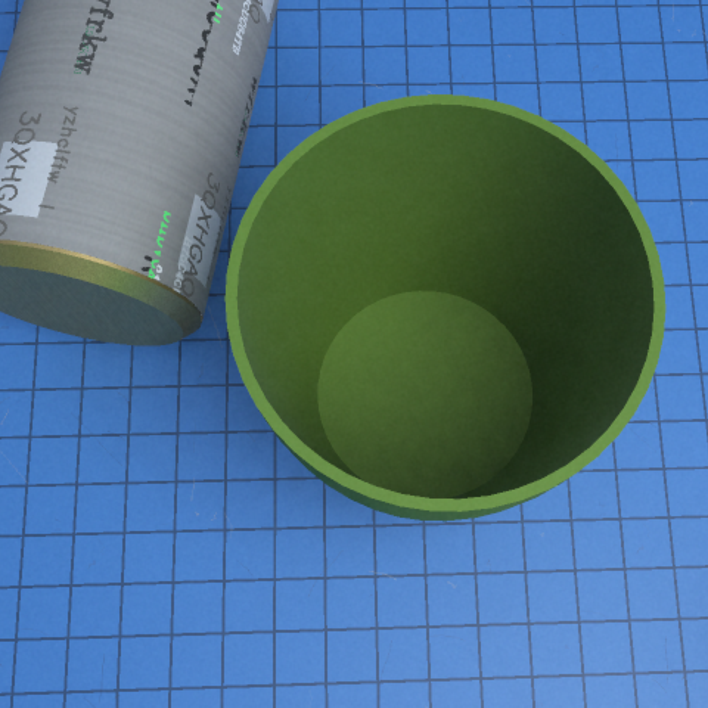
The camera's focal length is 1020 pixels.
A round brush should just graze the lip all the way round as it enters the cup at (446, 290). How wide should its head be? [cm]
8.4 cm
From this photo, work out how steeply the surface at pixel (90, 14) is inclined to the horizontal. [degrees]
6 degrees
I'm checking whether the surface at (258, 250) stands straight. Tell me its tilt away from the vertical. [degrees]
2 degrees
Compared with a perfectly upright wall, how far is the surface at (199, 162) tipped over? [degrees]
32 degrees
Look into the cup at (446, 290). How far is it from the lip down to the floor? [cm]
8.6 cm
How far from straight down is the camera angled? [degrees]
16 degrees
